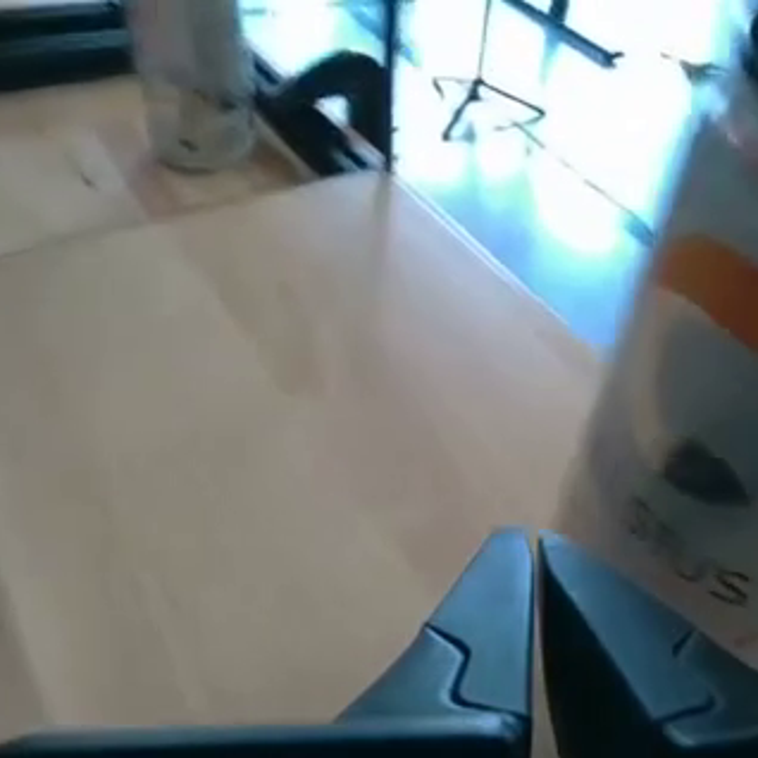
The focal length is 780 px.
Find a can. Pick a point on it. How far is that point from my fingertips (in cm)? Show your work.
Where the fingertips would meet: pixel (551, 563), depth: about 10.9 cm
Can: pixel (168, 63), depth: about 37.9 cm
Ahead = object depth - fingertip depth = 37.9 - 10.9 = 27.0 cm
Right of the fingertips: about -16.3 cm
Down from the fingertips: about -20.0 cm
Total distance = sqrt(ahead^2 + right^2 + down^2) = sqrt(27.0^2 + (-16.3)^2 + (-20.0)^2) = 37.3 cm
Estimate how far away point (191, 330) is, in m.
0.269
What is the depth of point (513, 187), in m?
2.178
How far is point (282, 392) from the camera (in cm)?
25.5
